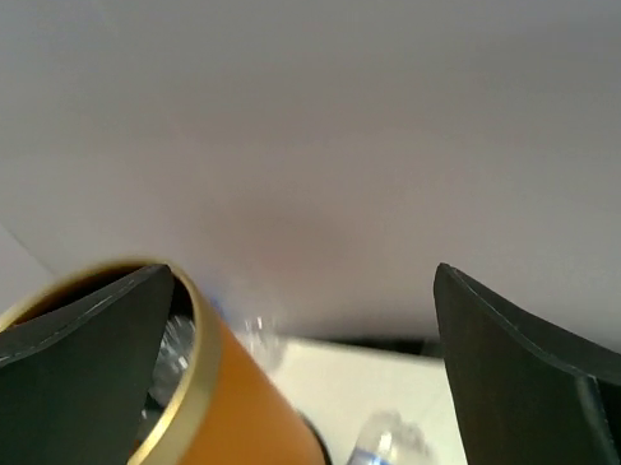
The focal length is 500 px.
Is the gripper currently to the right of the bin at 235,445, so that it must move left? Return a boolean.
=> true
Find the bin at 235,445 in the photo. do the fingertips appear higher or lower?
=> higher
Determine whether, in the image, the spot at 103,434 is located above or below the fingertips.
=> below
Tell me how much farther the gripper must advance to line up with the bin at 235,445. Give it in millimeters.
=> 16 mm
